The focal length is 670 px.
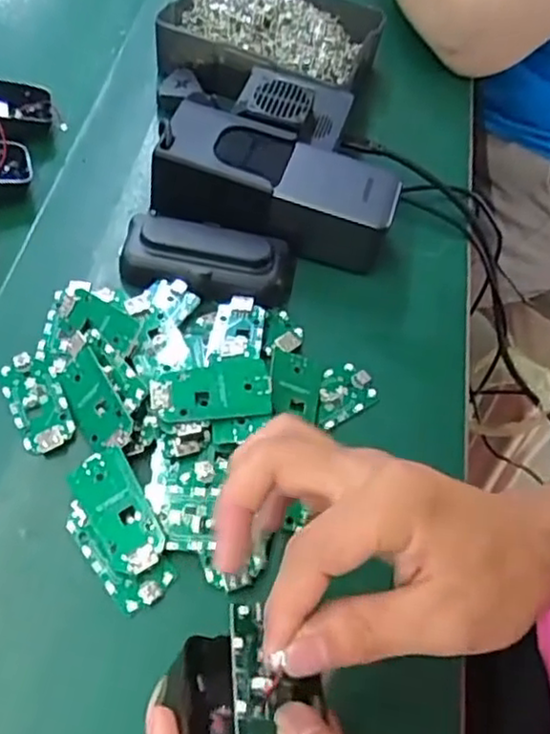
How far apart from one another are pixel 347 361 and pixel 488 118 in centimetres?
38.3

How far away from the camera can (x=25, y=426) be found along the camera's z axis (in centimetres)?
36.9

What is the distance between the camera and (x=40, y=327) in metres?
0.404

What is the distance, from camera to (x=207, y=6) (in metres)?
0.543

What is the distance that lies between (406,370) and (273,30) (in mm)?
311

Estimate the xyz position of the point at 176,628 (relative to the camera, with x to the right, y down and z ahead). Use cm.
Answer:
(-4.9, 12.7, 33.2)

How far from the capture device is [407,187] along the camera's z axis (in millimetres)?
498

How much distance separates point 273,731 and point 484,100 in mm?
598

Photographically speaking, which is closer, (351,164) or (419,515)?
(419,515)

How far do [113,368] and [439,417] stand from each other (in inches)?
7.51

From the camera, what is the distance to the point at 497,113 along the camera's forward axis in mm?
660

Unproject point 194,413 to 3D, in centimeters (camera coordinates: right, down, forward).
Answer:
(-4.4, 2.4, 35.8)

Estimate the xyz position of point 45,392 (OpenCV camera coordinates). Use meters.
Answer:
(-0.132, 0.014, 0.378)

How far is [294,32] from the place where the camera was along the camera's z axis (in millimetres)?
536

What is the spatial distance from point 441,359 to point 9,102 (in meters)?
0.372

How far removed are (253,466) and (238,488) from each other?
0.034 ft

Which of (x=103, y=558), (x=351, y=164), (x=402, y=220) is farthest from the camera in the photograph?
(x=402, y=220)

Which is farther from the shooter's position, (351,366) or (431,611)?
(351,366)

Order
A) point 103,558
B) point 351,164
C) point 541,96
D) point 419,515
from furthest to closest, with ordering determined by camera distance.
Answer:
1. point 541,96
2. point 351,164
3. point 103,558
4. point 419,515

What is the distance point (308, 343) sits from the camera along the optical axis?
16.52 inches

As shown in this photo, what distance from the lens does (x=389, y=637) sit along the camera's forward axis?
24.5 cm

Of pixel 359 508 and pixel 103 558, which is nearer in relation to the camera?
pixel 359 508

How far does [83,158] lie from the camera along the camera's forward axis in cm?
48.6
